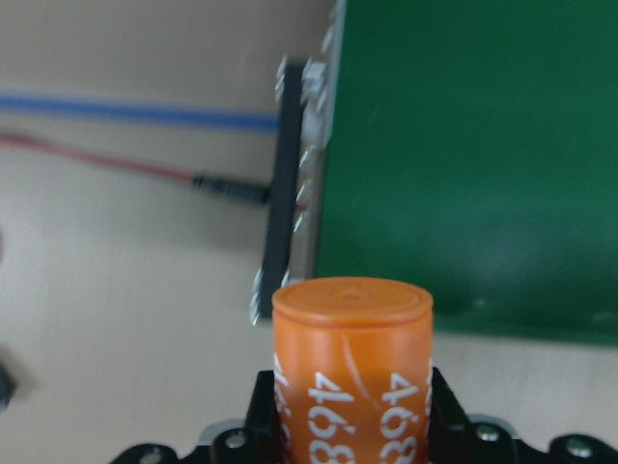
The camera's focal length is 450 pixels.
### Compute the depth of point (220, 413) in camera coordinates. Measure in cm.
Point (220, 413) sits about 28.4cm away.

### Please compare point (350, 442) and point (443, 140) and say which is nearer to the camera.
That would be point (350, 442).

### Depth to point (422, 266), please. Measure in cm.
19.5cm or so.

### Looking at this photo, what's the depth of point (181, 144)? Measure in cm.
I'd say 26.7cm.

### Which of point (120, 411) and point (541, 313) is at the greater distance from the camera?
Point (120, 411).

